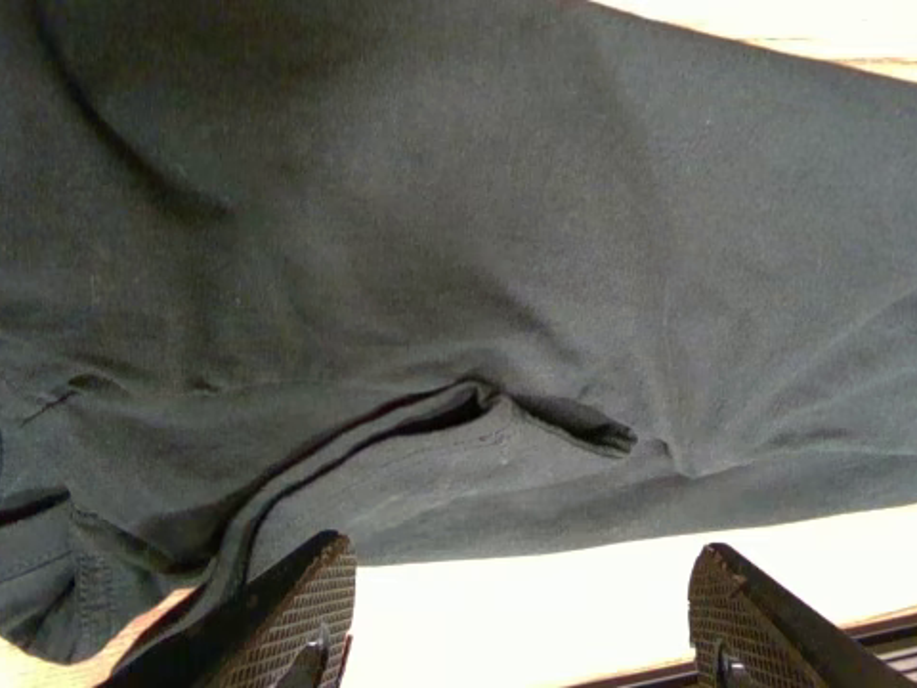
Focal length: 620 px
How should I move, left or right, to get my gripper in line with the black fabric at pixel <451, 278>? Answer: left
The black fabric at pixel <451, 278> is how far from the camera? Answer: approximately 19.7 centimeters
